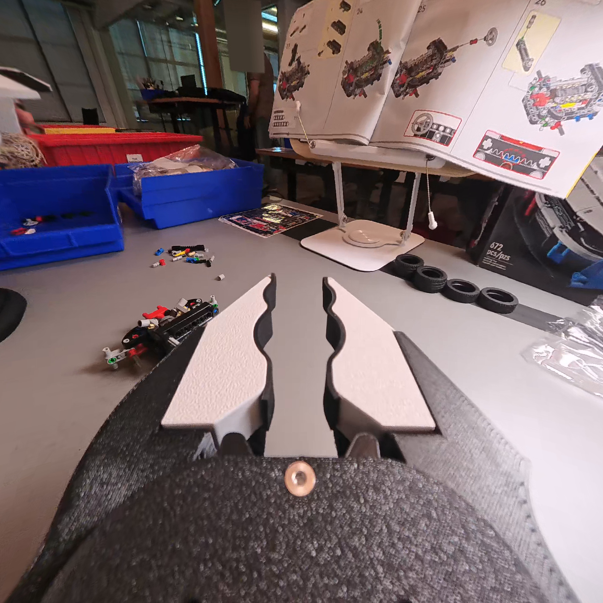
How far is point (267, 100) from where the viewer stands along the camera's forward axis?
3078 millimetres

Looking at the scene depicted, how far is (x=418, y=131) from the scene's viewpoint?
0.320 meters

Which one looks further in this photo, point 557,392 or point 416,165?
point 416,165

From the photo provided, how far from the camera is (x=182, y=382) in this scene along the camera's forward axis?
2.88 inches

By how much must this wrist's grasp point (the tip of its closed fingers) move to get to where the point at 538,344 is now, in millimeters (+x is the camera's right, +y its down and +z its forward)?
(266, 63, 132)

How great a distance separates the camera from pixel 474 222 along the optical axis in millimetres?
1793

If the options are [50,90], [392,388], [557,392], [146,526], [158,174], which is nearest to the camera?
[146,526]

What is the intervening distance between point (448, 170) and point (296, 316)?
0.917ft

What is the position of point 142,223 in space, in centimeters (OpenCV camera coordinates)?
(-35.7, -17.4, 56.7)

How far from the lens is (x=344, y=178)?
1803 mm

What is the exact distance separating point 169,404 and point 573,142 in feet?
1.454

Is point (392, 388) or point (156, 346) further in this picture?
point (156, 346)

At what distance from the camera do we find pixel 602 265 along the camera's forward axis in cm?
31.9

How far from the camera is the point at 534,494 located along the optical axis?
167 mm

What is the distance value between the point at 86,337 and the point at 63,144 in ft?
2.113

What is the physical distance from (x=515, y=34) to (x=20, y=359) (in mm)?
614

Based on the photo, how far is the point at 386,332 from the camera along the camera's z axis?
93 mm

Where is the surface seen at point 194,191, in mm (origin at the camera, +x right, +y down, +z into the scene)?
(-227, -233, 538)

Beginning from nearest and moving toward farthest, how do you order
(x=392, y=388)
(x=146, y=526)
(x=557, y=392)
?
(x=146, y=526), (x=392, y=388), (x=557, y=392)

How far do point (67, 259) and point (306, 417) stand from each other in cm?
46.7

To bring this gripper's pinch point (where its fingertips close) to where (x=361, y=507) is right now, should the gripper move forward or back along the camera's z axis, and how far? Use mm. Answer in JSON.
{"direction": "back", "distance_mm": 107}

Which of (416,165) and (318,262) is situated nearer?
(416,165)

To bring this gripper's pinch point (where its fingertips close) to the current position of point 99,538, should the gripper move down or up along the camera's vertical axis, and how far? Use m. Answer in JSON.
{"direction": "down", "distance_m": 0.054}

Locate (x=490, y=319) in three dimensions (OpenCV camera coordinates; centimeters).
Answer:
(23.7, 2.2, 31.7)

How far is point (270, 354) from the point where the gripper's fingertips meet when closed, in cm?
13.3

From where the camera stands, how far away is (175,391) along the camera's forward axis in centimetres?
7.1

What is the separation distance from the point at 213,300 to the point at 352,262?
0.239 metres
